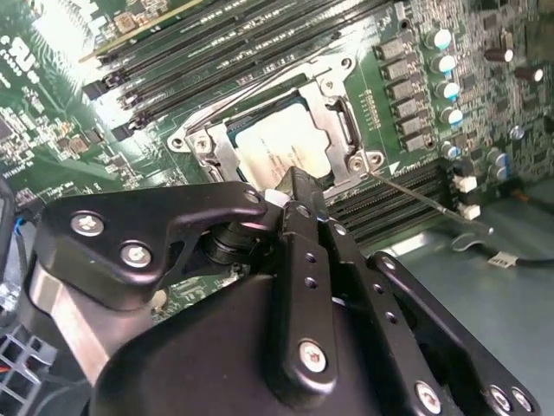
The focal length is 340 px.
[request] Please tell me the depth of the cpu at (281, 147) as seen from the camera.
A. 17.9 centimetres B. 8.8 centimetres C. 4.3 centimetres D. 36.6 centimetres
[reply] A. 17.9 centimetres
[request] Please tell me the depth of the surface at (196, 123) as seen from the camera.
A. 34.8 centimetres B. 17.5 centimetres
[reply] B. 17.5 centimetres
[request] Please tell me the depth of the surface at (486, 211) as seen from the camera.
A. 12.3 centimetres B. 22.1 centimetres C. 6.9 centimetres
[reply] B. 22.1 centimetres
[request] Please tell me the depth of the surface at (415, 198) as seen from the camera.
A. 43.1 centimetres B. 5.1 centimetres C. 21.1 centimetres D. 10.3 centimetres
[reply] C. 21.1 centimetres
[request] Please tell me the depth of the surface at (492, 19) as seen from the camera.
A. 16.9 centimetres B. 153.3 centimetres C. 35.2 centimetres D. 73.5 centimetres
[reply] A. 16.9 centimetres
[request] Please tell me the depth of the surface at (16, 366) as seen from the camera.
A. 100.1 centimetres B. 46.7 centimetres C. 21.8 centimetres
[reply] C. 21.8 centimetres
